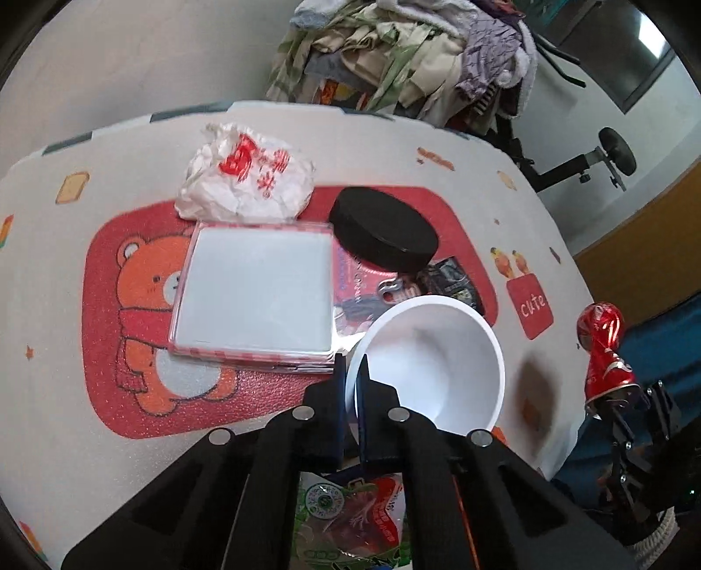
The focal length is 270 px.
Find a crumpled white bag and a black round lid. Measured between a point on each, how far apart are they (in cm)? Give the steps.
Crumpled white bag: pixel (246, 179), depth: about 17.9 cm
Black round lid: pixel (384, 232), depth: about 18.9 cm
Difference across the image: about 11.0 cm
Depth difference = 18.9 - 17.9 = 1.0 cm
Distance = sqrt(difference across the image^2 + depth difference^2) = sqrt(11.0^2 + 1.0^2) = 11.0 cm
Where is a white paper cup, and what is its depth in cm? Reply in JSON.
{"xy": [431, 364], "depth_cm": 15.1}
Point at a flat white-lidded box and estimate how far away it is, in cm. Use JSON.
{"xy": [254, 294], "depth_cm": 16.9}
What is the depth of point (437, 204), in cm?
29.4
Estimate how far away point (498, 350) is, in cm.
12.4
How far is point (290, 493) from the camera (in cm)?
5.1
